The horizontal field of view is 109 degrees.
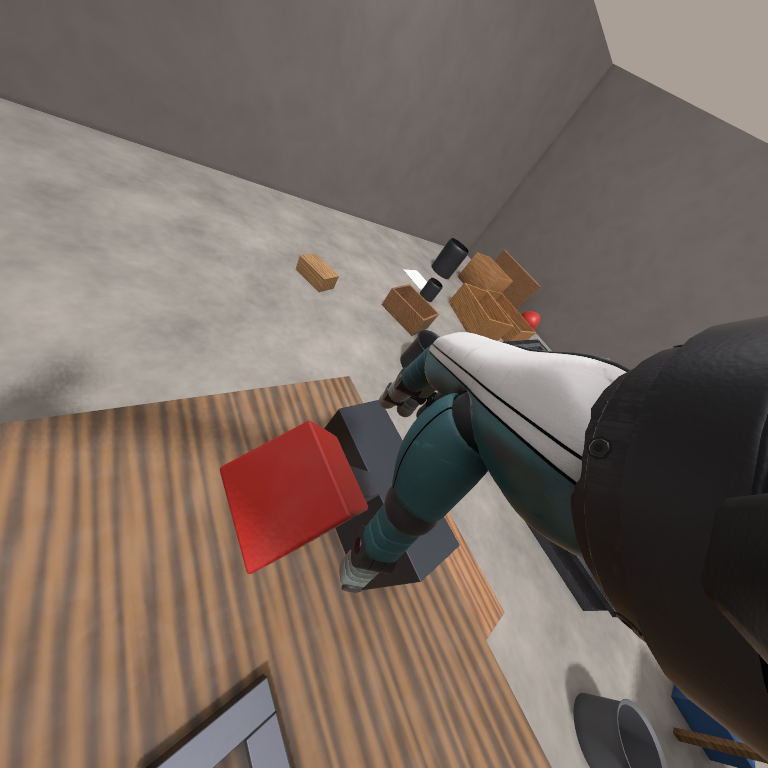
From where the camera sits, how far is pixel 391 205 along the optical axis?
362.1 cm

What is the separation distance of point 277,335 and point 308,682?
63.64 inches

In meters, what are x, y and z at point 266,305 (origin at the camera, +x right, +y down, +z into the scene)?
(-0.782, -0.522, 1.811)

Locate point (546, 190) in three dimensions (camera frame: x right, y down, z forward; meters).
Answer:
(2.462, -2.931, 4.123)

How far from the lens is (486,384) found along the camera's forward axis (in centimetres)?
7.9

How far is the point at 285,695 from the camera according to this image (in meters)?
0.354

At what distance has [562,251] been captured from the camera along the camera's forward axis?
4075 millimetres

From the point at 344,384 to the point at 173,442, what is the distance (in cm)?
37.3

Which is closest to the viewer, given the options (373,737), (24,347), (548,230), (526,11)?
(373,737)

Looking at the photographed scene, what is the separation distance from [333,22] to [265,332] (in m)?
2.514

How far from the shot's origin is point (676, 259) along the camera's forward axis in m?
3.249

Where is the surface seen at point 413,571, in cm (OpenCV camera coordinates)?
(3.8, 24.2, 35.1)

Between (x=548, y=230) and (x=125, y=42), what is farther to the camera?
(x=548, y=230)

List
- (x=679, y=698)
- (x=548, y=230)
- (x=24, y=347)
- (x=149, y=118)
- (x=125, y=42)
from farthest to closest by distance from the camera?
(x=548, y=230) > (x=149, y=118) > (x=125, y=42) > (x=679, y=698) > (x=24, y=347)

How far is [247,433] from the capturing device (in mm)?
521

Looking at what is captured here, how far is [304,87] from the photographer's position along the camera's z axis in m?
2.308

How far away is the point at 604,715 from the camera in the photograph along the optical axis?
1194 mm

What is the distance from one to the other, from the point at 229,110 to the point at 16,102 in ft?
4.159

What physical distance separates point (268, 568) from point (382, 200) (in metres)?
4.063

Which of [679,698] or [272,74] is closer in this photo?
[679,698]

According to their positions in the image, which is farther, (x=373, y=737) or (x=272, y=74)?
(x=272, y=74)

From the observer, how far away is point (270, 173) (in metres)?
2.698

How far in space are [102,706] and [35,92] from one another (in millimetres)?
3288
